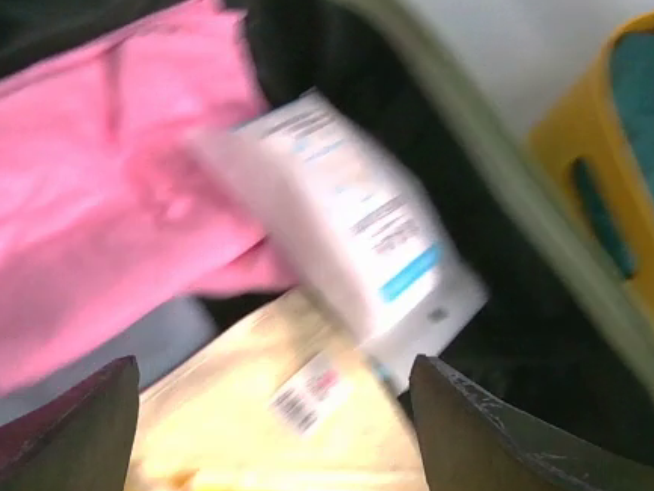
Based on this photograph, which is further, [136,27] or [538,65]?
[538,65]

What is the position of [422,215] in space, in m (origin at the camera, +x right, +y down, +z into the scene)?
(0.054, -0.016, 0.342)

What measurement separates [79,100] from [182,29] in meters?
0.066

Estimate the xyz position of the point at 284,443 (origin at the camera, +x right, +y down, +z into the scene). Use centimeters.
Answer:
(-2.2, 10.5, 30.1)

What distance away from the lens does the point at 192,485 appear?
0.265 m

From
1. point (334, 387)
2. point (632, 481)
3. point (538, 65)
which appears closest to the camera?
point (632, 481)

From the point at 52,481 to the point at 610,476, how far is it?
0.081m

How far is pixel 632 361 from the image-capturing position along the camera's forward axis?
1.020ft

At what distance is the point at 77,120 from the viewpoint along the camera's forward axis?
12.13 inches

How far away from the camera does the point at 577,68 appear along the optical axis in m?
0.503

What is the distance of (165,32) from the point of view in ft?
1.022

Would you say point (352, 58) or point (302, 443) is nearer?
point (302, 443)

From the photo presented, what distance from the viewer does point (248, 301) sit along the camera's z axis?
1.129 ft

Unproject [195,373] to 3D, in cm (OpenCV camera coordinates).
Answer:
(-6.6, 6.6, 29.1)

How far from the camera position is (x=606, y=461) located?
83 millimetres

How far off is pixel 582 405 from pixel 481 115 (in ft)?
0.571

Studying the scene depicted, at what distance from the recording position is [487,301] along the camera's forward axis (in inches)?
14.25

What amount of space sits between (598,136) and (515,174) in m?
0.077

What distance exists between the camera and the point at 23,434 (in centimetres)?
8.9

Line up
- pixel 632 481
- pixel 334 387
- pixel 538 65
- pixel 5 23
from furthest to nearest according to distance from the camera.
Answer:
pixel 538 65 > pixel 334 387 > pixel 5 23 > pixel 632 481

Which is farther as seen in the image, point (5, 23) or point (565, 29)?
point (565, 29)

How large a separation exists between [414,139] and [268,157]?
0.097 metres

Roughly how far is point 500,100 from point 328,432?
29.7cm
